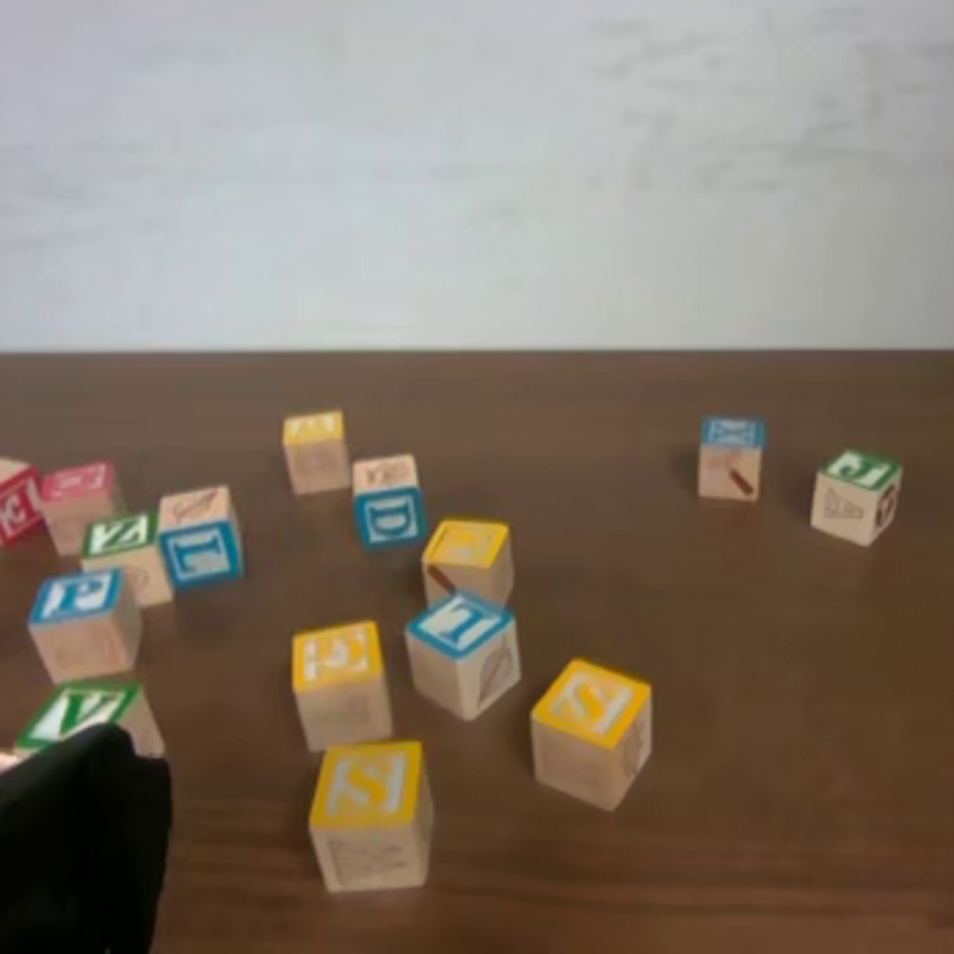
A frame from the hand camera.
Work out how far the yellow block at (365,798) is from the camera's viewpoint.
The camera is 26.4 cm from the yellow block at (365,798).

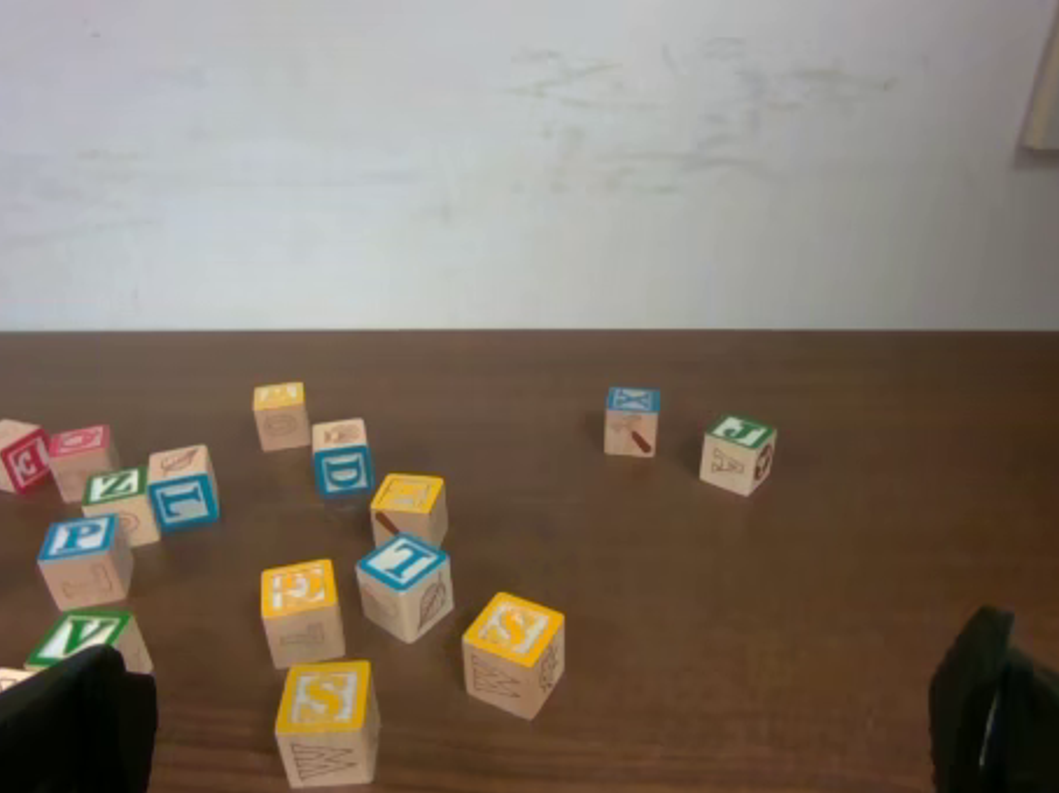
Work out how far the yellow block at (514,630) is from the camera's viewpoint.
The camera is 29.3 cm from the yellow block at (514,630).

